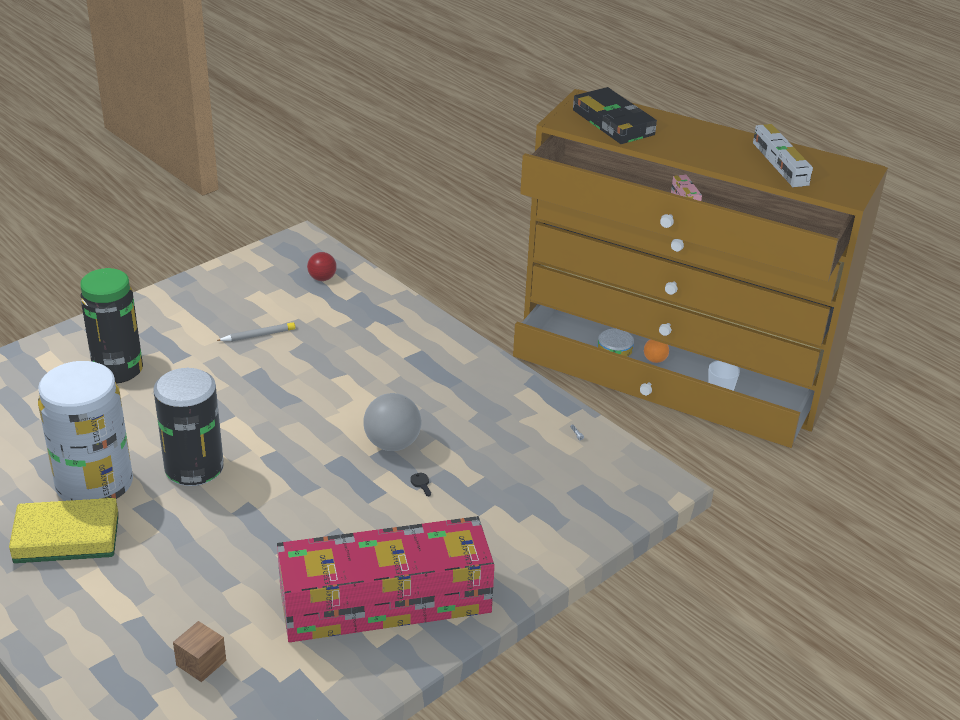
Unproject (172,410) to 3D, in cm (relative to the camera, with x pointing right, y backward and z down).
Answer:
(-32.8, -146.4, 5.4)

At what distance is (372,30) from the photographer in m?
4.764

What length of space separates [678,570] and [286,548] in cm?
151.4

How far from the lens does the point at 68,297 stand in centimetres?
341.9

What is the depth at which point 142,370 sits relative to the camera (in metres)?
1.697

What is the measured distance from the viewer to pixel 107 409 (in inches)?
56.60

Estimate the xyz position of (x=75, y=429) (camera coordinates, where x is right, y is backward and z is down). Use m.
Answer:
(-0.420, -1.427, 0.072)

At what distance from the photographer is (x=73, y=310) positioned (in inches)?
132.88

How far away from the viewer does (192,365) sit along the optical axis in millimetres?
1709

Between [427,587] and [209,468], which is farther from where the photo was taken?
[209,468]

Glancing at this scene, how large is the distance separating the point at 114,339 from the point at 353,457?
1.057ft

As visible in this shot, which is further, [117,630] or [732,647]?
[732,647]

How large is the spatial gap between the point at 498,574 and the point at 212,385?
369 mm

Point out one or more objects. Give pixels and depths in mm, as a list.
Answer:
- ball [321, 266]: 1841 mm
- cube [199, 651]: 1301 mm

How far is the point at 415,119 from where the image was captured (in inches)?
167.13

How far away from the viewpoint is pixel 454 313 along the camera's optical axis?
134.72 inches

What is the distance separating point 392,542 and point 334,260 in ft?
1.922

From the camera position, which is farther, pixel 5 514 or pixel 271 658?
pixel 5 514
